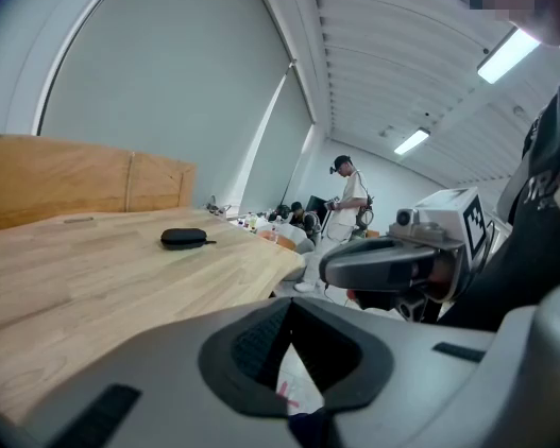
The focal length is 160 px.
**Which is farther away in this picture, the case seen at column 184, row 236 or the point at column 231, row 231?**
The point at column 231, row 231

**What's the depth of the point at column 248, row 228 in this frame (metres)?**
1.818m

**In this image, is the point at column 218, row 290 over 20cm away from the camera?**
Yes

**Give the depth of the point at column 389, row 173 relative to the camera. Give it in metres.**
3.315m

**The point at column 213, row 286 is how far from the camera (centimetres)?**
39.7cm

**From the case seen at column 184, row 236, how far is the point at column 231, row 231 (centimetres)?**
31.7cm

